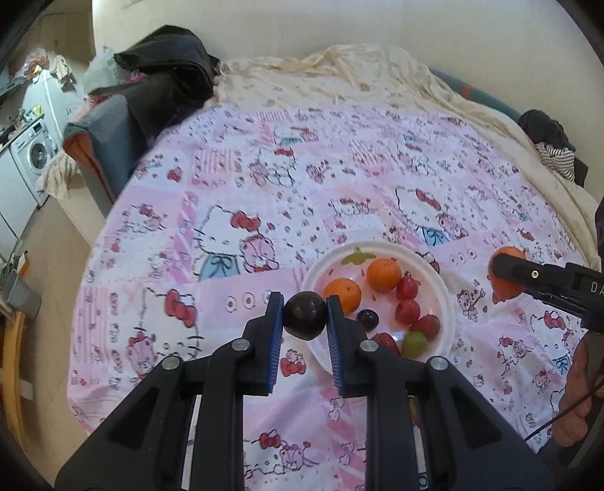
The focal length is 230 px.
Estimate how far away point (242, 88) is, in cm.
83.5
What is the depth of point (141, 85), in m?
0.394
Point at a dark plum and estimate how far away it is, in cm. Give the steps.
Pixel: (305, 315)
Endpoints: (302, 340), (307, 290)
Size in the image = sqrt((307 - 302)**2 + (340 - 290)**2) = 50 px
Real size ~ 2.5 cm
Depth = focal length * real size / size in the image = 230 * 2.5 / 50 = 11.5 cm
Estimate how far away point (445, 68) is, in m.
0.894
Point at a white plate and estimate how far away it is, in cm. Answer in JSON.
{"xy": [442, 287], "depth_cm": 26.9}
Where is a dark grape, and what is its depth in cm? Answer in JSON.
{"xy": [367, 318], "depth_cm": 24.9}
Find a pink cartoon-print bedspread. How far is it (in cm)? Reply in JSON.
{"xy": [264, 196], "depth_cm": 36.8}
